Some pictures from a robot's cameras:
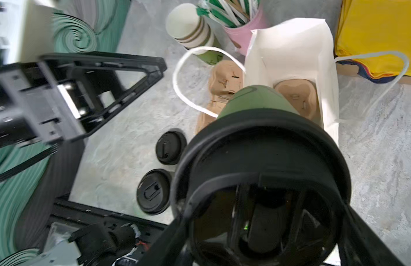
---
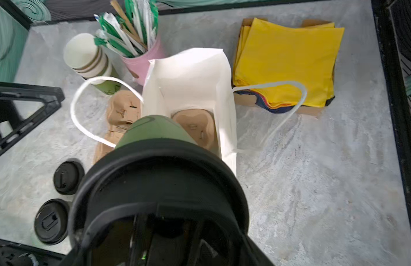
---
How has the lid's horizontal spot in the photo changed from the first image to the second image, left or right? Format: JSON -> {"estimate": "left"}
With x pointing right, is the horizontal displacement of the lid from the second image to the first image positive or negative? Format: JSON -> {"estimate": "positive"}
